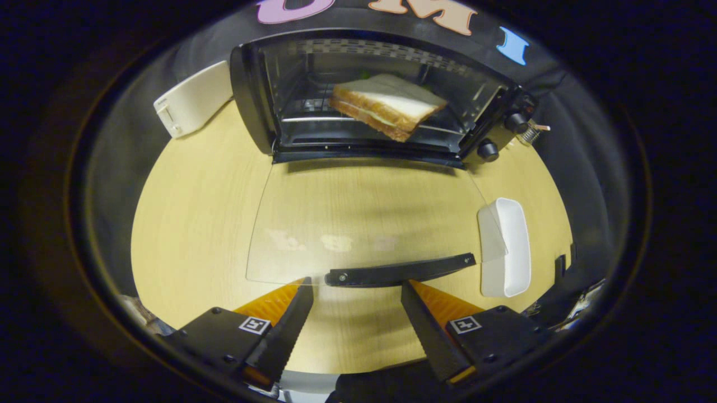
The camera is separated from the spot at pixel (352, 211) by two hundred eleven millimetres.
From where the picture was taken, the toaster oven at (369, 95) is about one hundred fifty-six millimetres away.
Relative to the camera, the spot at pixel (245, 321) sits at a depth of sixty-two millimetres.
